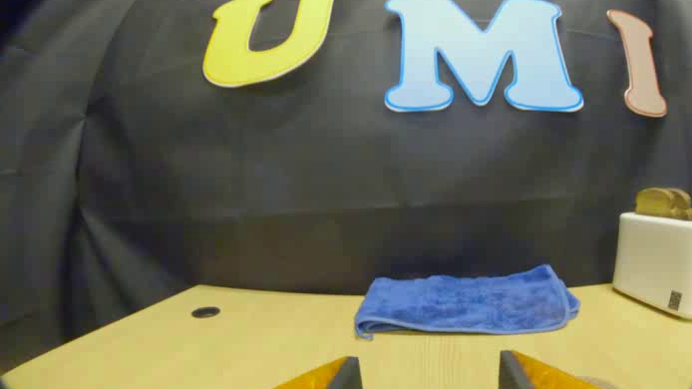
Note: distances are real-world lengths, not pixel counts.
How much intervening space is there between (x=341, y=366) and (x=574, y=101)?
2.056ft

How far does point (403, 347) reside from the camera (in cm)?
37.0

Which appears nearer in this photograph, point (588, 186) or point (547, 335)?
point (547, 335)

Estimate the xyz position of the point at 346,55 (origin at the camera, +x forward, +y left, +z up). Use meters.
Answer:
(0.597, 0.015, 0.325)

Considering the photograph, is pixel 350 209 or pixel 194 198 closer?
pixel 350 209

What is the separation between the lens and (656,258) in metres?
0.300

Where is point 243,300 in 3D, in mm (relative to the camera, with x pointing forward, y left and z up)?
(590, 219, -234)

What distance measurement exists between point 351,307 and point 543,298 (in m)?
0.331

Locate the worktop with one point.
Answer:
(115, 366)

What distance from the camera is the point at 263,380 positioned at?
304mm

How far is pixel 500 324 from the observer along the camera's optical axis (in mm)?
375

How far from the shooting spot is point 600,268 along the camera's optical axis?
0.460 metres

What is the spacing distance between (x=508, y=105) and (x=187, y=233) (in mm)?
743

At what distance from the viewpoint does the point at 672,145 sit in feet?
1.302

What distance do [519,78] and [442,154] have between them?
0.231 m

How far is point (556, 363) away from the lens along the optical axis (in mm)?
255

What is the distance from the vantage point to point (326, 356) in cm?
36.3

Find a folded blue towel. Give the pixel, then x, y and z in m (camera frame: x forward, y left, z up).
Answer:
(468,303), at (0.431, -0.183, -0.192)

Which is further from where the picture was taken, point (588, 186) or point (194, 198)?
point (194, 198)

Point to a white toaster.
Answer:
[675, 261]
